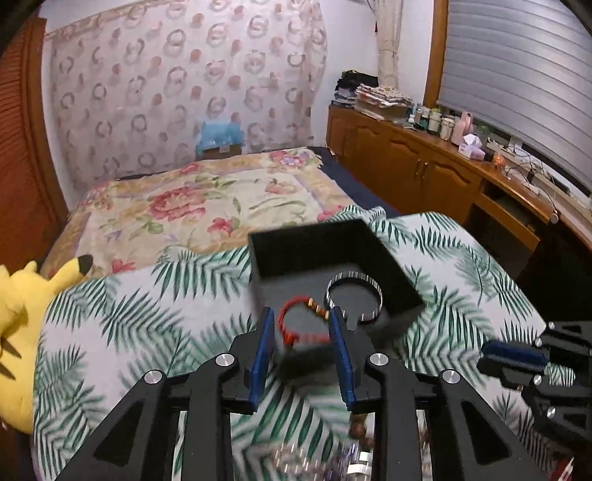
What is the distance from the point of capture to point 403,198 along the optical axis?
146.2 centimetres

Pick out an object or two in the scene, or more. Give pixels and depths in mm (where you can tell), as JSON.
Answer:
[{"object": "flowered bedspread", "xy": [209, 198], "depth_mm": 966}, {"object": "red cord bracelet", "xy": [283, 320]}, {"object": "wooden bead bracelet", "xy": [362, 430]}, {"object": "silver bangle", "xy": [375, 289]}, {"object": "black open box", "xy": [302, 238], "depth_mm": 250}, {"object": "yellow plush toy", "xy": [8, 300]}]

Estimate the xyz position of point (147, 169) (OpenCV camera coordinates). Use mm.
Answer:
(-1226, -601, 1663)

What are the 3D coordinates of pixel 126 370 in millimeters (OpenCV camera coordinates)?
(-162, 119, 163)

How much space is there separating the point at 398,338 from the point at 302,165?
1186 millimetres

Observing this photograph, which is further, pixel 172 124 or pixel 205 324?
pixel 172 124

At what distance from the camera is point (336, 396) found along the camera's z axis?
0.168 metres

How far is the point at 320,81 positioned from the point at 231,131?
89.0cm

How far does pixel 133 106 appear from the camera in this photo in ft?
4.309

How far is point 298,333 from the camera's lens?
0.211 meters

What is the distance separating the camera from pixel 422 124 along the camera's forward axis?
1.443 m

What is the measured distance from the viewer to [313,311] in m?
0.230

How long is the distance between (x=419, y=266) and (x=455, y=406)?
0.889 ft

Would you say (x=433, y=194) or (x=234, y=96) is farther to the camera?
(x=234, y=96)

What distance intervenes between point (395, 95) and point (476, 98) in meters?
0.606

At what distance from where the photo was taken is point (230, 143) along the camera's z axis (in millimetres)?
1757

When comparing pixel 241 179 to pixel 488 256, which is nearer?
pixel 488 256

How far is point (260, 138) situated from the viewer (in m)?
1.914
